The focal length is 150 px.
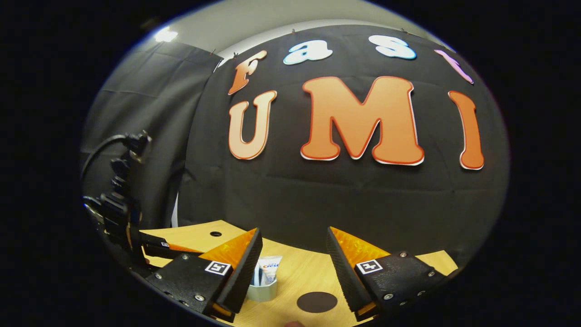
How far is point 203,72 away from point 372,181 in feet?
4.024

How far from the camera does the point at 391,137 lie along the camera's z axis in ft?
0.971

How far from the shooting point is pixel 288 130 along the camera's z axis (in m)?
0.459

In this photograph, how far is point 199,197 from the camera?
2.219ft

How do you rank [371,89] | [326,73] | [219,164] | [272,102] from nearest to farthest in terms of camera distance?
[371,89] → [326,73] → [272,102] → [219,164]

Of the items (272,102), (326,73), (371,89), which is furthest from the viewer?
(272,102)

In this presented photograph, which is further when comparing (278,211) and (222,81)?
(222,81)

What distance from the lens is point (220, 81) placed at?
2.334ft

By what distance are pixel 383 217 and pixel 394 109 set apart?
1.074 feet

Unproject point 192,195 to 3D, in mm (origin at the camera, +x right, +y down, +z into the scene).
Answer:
(-578, 178, 682)

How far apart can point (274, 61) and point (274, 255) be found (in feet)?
3.032

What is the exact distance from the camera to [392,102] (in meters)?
0.283

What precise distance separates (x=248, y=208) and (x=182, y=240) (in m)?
0.333

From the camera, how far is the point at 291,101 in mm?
453

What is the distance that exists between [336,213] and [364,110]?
0.334 metres

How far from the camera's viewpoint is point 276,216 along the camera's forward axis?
0.493 meters

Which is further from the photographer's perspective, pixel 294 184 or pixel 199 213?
pixel 199 213

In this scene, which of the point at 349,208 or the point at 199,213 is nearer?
the point at 349,208

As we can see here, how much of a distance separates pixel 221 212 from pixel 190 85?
0.925m

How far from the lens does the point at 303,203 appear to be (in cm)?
43.7

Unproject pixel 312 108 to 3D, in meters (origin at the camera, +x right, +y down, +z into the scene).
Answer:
(0.062, -0.204, 0.409)

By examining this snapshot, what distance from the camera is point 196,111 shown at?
27.73 inches

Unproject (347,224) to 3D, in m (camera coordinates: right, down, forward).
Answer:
(0.157, 0.184, 0.368)
